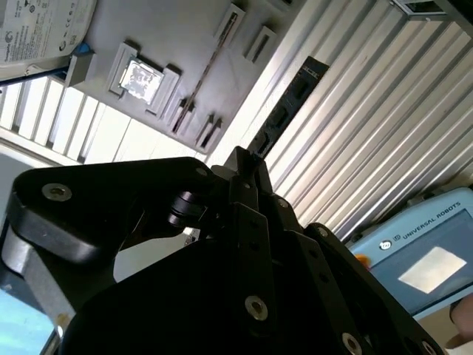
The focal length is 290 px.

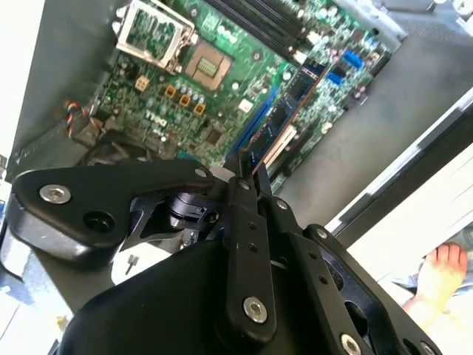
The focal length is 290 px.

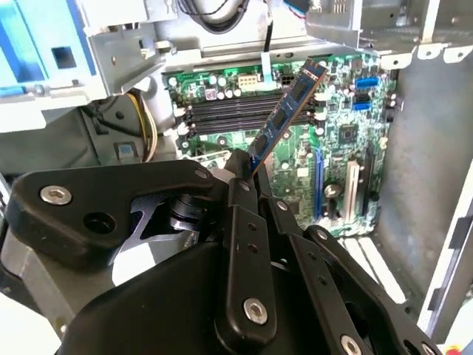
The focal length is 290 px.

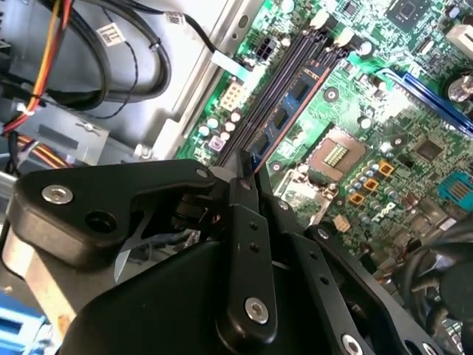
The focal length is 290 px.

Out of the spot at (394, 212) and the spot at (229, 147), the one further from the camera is the spot at (394, 212).
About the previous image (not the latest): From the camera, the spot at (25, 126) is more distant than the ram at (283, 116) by 0.044 m.
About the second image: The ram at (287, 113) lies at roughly 0.137 m from the camera.
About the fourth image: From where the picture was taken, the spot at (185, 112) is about 0.246 m away.
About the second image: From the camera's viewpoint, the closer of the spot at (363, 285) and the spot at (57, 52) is the spot at (363, 285).
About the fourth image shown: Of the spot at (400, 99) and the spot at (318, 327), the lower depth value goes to the spot at (318, 327).
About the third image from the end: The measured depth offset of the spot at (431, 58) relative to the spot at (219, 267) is 0.177 m.
